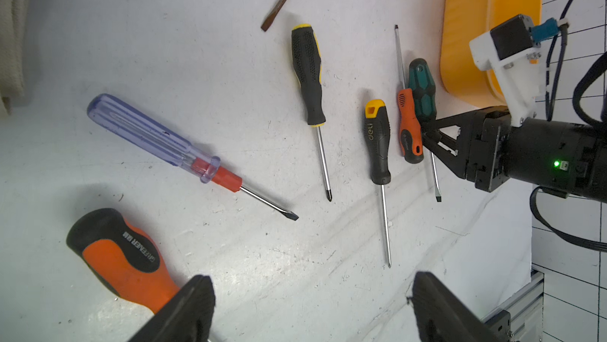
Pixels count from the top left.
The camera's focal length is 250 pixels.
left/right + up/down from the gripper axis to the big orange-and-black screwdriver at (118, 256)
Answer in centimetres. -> In the gripper frame, pointing the fingers straight at the big orange-and-black screwdriver at (118, 256) calls for a shift of 10.5 cm to the left and 3.3 cm down.
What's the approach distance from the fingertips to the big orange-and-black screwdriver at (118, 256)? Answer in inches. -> The big orange-and-black screwdriver at (118, 256) is 1.5 in ahead.
